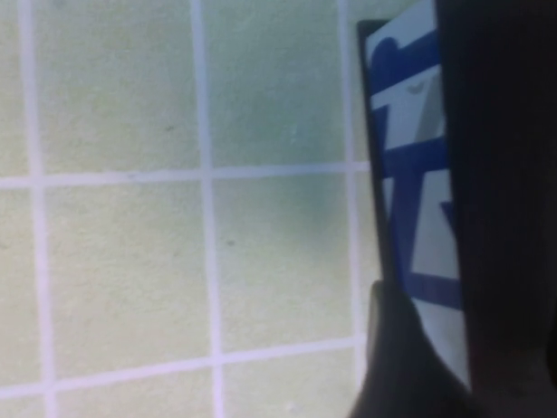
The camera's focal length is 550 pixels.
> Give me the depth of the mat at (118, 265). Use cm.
About 14 centimetres.
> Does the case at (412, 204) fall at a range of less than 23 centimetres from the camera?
Yes.
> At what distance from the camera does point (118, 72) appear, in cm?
About 14 centimetres.
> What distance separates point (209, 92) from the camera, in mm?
About 142 millimetres.
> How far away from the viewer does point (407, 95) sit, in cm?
About 13 centimetres.
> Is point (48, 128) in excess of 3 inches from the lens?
Yes.
